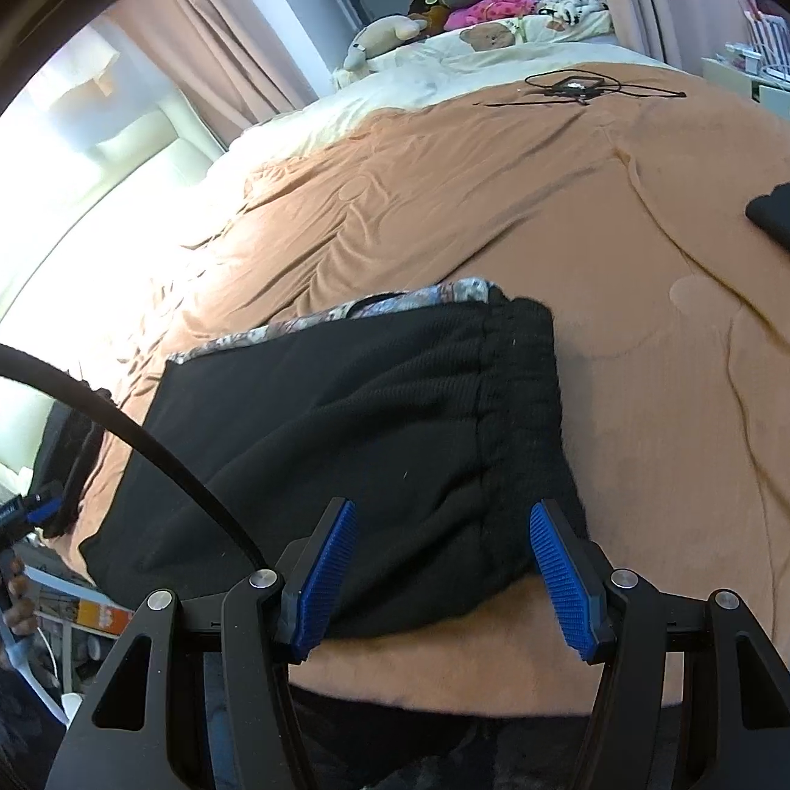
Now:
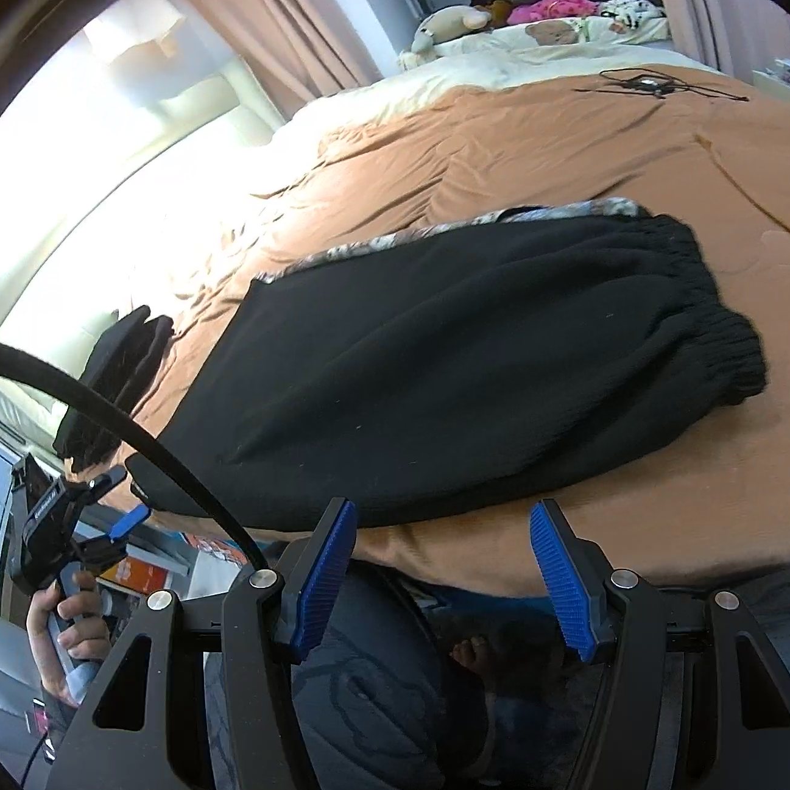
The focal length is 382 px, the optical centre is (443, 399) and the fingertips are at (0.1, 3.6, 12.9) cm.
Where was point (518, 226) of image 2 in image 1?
[363, 325]
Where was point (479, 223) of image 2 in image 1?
[331, 319]
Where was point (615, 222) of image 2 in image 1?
[465, 311]
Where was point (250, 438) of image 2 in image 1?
[157, 549]
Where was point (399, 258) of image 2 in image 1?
[269, 355]
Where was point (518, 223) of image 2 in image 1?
[365, 320]
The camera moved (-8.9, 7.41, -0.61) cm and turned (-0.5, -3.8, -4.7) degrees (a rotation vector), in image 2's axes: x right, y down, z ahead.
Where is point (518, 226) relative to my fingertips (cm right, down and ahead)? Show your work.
Match in image 1: (363, 325)
Lens distortion: too large to triangulate
Depth by eye ≈ 26.5 cm
Right of the camera ≈ 5.7 cm
Down from the camera ≈ -13.2 cm
Offset = (right, down, depth) − fingertips = (5.7, -13.2, 26.5) − (0.1, 3.6, 12.9) = (5.6, -16.8, 13.6) cm
Is that point where the fingertips would close? no
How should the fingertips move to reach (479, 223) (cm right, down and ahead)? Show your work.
Match in image 1: (331, 319)
Lens distortion: small
Without the rotation = (331, 319) rotated by (0.5, 3.8, 4.7) degrees = (365, 309)
Shift in x = 365 − 479 = -114 px
Pixels from centre = 365 − 443 = -78 px
Depth = (focal length × move right − pixels from centre × move ahead) ÷ shift = (382 × (-8.9) − (-78) × (-0.61)) ÷ (-114) = (-3399.8 − 47.58) ÷ (-114) = -3447.38 ÷ (-114) = 30.2 cm
Right of the camera ≈ 3.1 cm
Down from the camera ≈ -15.1 cm
Offset = (right, down, depth) − fingertips = (3.1, -15.1, 30.2) − (0.1, 3.6, 12.9) = (3.0, -18.7, 17.3) cm
Is that point where the fingertips would close? no
